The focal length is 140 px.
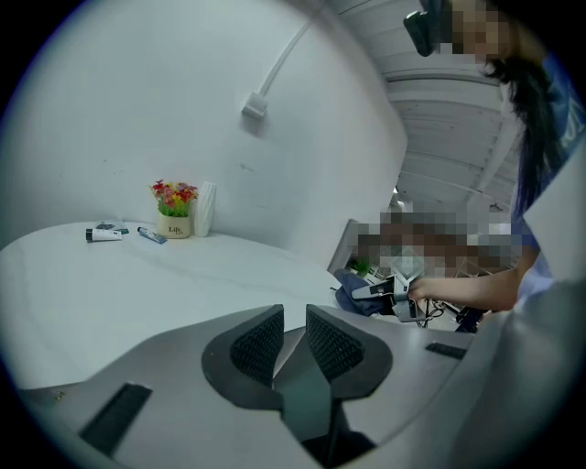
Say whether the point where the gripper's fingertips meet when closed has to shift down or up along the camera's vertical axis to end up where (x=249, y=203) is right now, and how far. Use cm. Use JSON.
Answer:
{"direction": "up", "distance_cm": 21.4}

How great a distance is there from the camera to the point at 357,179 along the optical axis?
1071 mm

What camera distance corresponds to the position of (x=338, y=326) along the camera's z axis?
73 millimetres

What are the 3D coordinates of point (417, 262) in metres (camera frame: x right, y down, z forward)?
(0.256, 0.053, 0.234)

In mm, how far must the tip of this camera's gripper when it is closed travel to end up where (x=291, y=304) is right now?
264

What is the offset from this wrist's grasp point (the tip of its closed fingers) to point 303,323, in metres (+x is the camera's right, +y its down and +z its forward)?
(0.011, 0.147, 0.179)

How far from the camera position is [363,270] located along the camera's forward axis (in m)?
1.50

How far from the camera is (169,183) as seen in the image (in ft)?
1.23

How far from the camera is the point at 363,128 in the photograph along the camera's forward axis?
0.88 metres

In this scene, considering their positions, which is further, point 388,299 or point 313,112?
point 313,112

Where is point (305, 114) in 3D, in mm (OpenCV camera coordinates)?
(53, -653, 597)

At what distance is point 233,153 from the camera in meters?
0.50

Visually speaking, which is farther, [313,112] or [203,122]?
[313,112]

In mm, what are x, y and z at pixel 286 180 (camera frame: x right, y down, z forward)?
(-49, -299, 703)

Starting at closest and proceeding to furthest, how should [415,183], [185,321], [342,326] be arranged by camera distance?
[342,326]
[185,321]
[415,183]

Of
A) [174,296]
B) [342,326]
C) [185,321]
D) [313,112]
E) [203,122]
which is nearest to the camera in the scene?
[342,326]

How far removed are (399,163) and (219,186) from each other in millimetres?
2180

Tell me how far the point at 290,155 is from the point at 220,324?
75.6 centimetres

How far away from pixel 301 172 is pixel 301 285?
60.0 centimetres

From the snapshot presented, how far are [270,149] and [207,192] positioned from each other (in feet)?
1.17

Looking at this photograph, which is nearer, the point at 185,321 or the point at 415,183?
the point at 185,321

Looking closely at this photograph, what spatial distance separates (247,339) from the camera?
6.4 centimetres

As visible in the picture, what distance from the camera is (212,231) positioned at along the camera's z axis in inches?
22.78

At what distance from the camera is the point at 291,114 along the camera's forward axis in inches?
21.98

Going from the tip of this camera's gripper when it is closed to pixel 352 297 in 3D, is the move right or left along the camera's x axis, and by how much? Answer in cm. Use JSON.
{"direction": "right", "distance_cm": 14.6}

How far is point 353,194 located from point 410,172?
2494 millimetres

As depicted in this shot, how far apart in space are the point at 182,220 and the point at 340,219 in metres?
1.06
